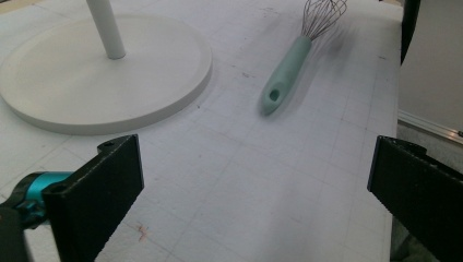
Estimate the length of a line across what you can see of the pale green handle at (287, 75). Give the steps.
True size ≈ 2.2 cm
Edges: (276, 69), (294, 80)
Size in pixels = √((294 - 276)² + (80 - 69)²) = 21 px
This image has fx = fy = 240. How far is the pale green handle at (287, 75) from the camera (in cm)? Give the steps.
Depth = focal length × true size / size in pixels = 240 × 2.2 / 21 = 25.1 cm
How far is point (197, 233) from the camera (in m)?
0.152
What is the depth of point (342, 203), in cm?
17.4
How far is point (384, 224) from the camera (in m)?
0.165
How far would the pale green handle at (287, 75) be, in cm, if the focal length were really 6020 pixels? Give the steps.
Depth = focal length × true size / size in pixels = 6020 × 2.2 / 21 = 630.7 cm
